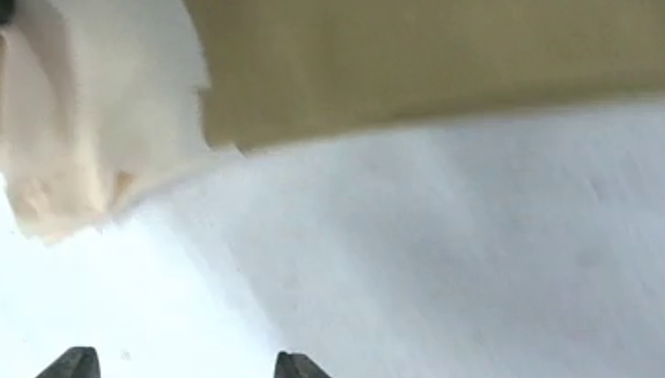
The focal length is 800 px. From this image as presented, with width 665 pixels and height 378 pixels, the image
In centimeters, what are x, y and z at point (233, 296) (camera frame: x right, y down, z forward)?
(-2.6, 2.8, 20.6)

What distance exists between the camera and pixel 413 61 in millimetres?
144

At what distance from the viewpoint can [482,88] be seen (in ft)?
0.457

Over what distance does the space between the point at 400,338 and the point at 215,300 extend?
52 mm

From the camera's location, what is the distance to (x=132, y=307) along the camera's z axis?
0.742 feet

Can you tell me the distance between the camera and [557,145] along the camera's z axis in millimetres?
152

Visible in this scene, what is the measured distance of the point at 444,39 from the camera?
14.0 centimetres

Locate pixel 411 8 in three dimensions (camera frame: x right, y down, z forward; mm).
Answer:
(12, -30, 141)

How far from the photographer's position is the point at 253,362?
0.702 feet

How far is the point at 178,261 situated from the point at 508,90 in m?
0.106

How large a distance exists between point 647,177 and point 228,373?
123mm

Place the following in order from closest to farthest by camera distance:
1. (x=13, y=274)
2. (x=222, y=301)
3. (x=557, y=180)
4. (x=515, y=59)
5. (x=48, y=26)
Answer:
(x=515, y=59), (x=557, y=180), (x=48, y=26), (x=222, y=301), (x=13, y=274)

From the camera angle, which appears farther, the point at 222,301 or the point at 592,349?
the point at 222,301

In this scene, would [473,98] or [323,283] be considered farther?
[323,283]

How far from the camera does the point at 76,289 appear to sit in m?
0.235

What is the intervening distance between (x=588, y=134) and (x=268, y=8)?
6.2 cm

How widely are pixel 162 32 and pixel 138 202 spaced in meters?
0.052

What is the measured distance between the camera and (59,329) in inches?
9.79

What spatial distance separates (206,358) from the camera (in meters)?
0.222

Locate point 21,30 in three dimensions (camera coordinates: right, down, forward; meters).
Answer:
(-0.075, -0.039, 0.187)

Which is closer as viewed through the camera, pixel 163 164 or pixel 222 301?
pixel 163 164

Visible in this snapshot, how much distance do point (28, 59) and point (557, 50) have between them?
0.404 ft

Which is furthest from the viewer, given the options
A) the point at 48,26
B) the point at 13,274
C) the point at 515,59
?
the point at 13,274
